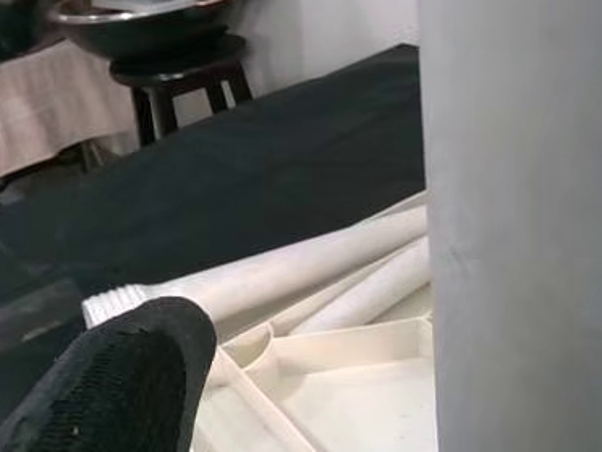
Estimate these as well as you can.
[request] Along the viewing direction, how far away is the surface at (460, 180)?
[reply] about 6.0 centimeters
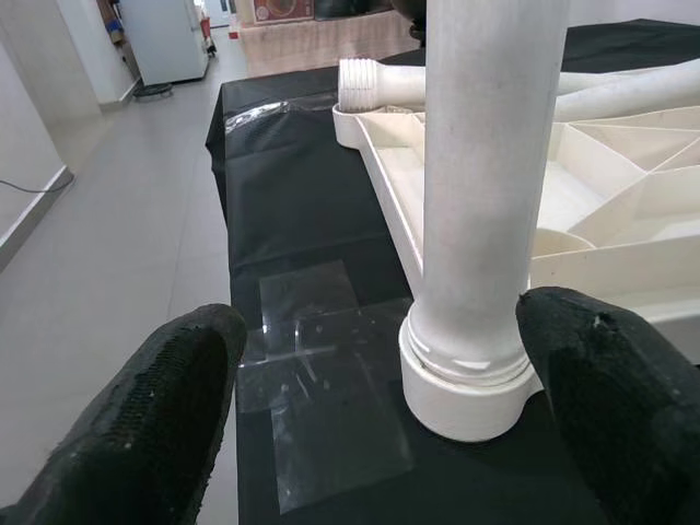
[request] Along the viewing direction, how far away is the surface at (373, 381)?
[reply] about 21.0 centimeters
